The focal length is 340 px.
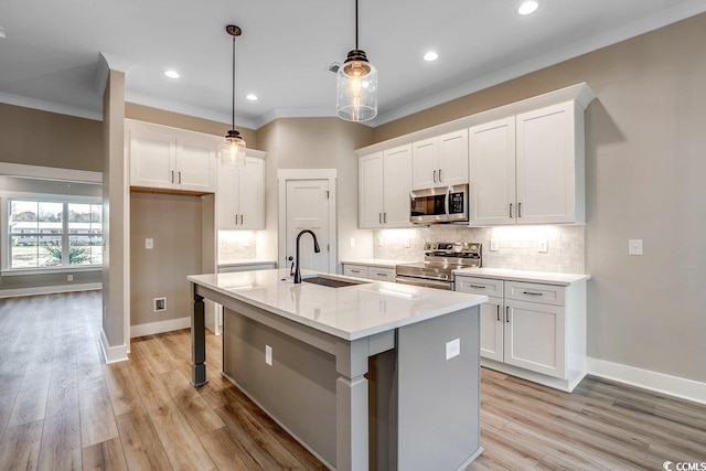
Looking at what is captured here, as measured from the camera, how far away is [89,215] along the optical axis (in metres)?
8.52

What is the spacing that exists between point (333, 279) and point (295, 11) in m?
2.18

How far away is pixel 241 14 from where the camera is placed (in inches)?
107

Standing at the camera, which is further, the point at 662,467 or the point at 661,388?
the point at 661,388

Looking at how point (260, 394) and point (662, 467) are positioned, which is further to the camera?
point (260, 394)

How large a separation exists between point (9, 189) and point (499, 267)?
9741 millimetres

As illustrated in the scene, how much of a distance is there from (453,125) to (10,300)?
885 cm

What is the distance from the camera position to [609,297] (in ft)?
9.66

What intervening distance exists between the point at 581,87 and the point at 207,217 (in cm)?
445

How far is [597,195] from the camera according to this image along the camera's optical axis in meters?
3.01

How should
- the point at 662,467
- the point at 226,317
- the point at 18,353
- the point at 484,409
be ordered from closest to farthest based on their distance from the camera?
the point at 662,467, the point at 484,409, the point at 226,317, the point at 18,353

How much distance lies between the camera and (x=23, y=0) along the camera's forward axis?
2518 mm

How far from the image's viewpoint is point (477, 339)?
1972mm

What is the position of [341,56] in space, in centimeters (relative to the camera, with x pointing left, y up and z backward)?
(12, 181, -342)

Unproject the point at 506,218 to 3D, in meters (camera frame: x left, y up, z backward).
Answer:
(-1.50, 0.16, -3.30)

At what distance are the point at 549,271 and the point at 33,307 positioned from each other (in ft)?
27.0

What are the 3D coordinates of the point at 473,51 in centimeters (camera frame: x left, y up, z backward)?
(-116, 178, -326)

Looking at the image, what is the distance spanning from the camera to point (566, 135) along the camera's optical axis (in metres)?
2.89

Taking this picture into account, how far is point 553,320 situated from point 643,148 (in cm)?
160

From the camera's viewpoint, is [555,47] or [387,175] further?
[387,175]

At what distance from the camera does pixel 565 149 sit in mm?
2898

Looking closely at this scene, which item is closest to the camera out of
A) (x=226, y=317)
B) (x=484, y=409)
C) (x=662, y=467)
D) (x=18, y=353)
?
(x=662, y=467)

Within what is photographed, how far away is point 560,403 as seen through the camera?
2.55 meters
